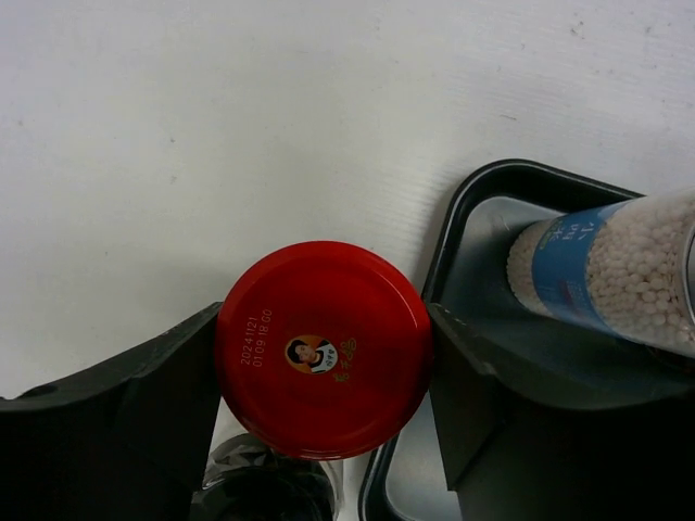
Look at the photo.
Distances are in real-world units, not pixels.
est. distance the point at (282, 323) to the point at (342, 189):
15.0 cm
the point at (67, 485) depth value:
6.2 cm
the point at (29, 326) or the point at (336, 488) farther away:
the point at (29, 326)
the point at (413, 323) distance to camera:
12.4 cm
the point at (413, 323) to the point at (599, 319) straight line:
9.6 cm
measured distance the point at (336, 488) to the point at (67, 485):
13.3 cm
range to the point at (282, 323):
12.5 cm
